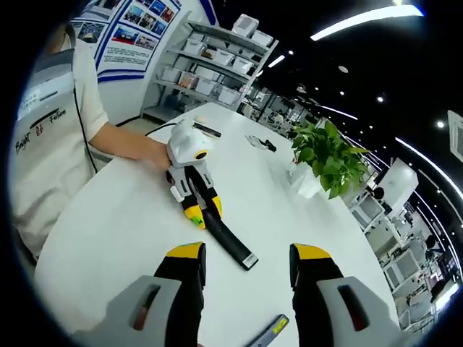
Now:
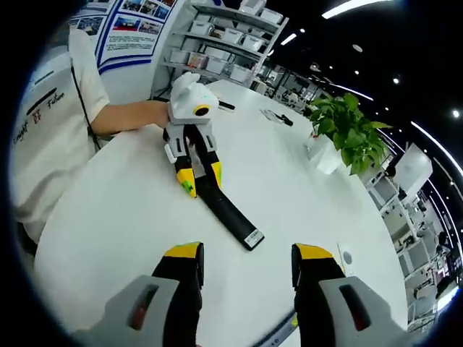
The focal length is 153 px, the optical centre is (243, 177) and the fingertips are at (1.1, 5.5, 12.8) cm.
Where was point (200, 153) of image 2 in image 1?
[200, 189]
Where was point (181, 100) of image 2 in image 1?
[182, 146]
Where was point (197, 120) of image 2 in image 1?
[196, 161]
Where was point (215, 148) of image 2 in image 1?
[213, 184]
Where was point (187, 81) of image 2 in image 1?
[186, 128]
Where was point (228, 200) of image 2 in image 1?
[228, 229]
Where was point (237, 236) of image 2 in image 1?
[236, 258]
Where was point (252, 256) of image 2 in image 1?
[249, 275]
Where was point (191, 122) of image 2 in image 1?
[190, 164]
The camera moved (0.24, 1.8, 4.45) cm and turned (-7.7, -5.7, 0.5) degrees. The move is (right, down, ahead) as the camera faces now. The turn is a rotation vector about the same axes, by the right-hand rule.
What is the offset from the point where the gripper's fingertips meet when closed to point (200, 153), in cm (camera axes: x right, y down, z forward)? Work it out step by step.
Same point in image 1: (200, 189)
Lens distortion: too large to triangulate
Depth by eye ≈ 27.9 cm
Right of the camera ≈ -8.2 cm
Down from the camera ≈ -4.6 cm
From the fingertips = (right, down, depth) − fingertips = (-8.2, -4.6, 27.9) − (1.1, 5.5, 12.8) = (-9.3, -10.1, 15.1) cm
Between the fingers? no
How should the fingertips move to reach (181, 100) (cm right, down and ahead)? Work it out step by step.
Same point in image 1: (182, 146)
Lens distortion: too large to triangulate
Depth by eye ≈ 20.7 cm
Right of the camera ≈ -9.9 cm
Down from the camera ≈ -12.3 cm
From the fingertips = (right, down, depth) − fingertips = (-9.9, -12.3, 20.7) − (1.1, 5.5, 12.8) = (-11.0, -17.8, 7.9) cm
Between the fingers? no
